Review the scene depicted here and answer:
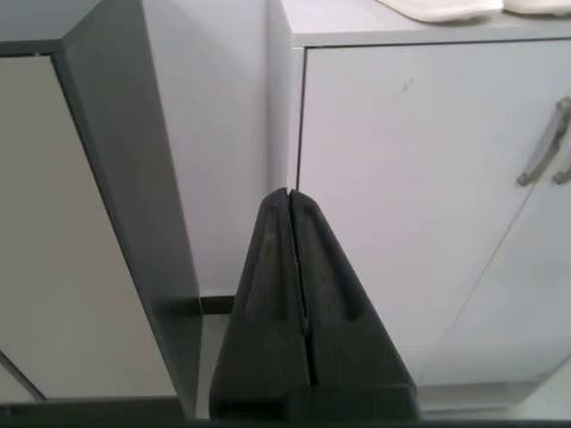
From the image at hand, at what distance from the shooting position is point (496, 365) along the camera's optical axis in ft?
1.704

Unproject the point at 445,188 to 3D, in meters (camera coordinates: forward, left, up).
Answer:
(0.300, -0.119, 0.019)

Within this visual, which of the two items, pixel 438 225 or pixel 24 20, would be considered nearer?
pixel 24 20

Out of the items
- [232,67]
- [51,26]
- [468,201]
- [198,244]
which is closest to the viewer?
[51,26]

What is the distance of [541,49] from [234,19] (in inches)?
10.91

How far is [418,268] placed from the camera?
0.364 metres

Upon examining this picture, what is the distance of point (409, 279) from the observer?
376 mm

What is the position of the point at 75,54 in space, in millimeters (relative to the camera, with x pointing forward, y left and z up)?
(230, 129, 98)

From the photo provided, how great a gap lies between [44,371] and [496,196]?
1.700ft

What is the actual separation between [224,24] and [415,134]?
0.247 meters

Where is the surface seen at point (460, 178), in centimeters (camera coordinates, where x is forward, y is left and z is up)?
(29.5, -12.8, 2.6)

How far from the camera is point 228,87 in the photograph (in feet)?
1.458

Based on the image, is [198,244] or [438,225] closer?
[438,225]

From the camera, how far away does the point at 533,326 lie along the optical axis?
0.454 meters

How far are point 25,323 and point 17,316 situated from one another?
1.3 centimetres

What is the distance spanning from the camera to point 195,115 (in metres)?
0.465

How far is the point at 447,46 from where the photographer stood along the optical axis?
228mm

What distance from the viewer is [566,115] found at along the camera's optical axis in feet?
0.861

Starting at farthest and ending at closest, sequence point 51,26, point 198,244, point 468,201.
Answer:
point 198,244, point 468,201, point 51,26

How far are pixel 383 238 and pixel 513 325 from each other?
23.2 cm

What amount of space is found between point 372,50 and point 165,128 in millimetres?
319

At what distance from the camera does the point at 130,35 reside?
1.121 ft

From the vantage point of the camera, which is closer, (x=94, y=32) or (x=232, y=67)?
(x=94, y=32)
